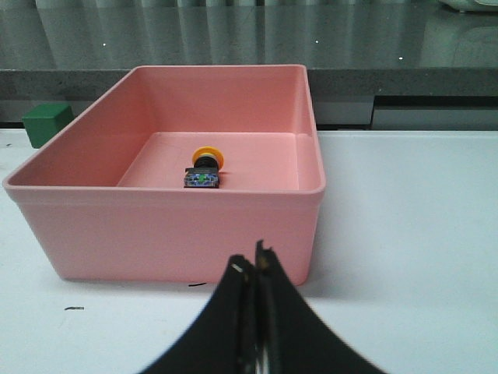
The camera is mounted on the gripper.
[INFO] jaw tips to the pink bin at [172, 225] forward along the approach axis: 15.9 cm
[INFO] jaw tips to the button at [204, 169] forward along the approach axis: 30.6 cm
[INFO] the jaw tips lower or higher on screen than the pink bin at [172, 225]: Lower
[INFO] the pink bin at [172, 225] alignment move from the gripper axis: 6.0 cm to the left / 6.4 cm down
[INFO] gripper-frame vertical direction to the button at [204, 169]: Down
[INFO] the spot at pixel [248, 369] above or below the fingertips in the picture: Below
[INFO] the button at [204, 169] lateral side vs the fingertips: Left
